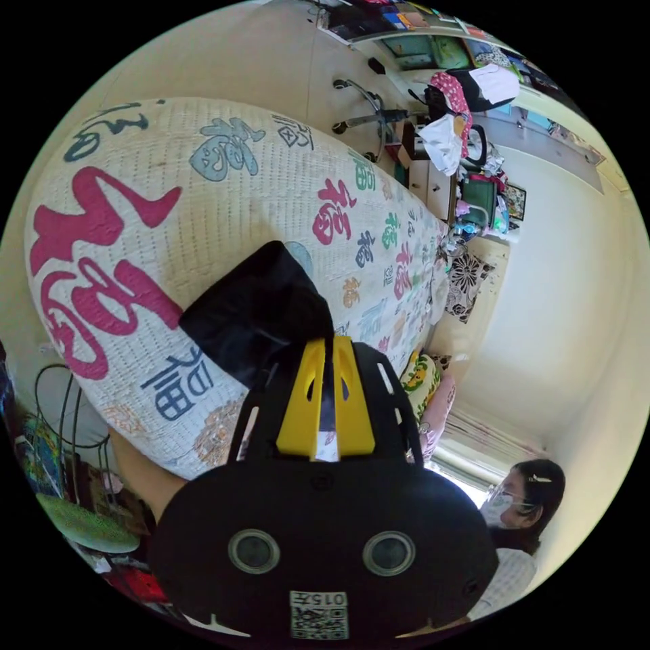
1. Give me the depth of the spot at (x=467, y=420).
Around 211.2 cm.
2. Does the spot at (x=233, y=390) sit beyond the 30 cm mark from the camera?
no
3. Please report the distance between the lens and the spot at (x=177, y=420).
Looks like 15.9 cm.
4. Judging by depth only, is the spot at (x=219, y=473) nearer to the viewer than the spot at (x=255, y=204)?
yes
